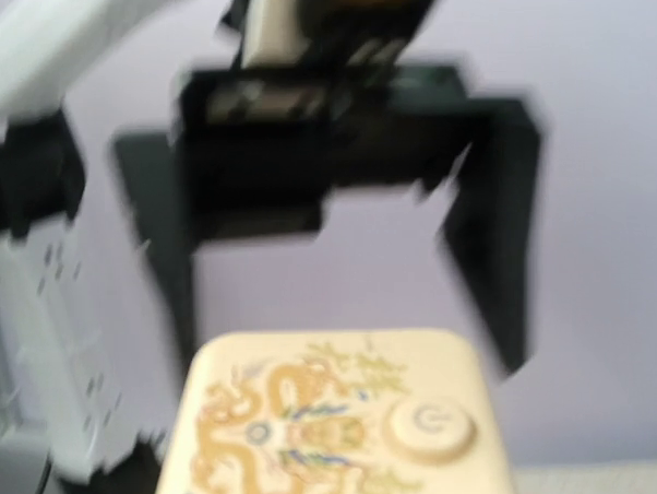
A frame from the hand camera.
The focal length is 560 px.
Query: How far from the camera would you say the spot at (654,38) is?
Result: approx. 510 millimetres
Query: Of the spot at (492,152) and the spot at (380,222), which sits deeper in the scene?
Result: the spot at (380,222)
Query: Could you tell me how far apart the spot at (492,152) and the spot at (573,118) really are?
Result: approx. 426 millimetres
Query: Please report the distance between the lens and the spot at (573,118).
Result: approx. 543 millimetres
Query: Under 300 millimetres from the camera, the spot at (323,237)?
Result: nope
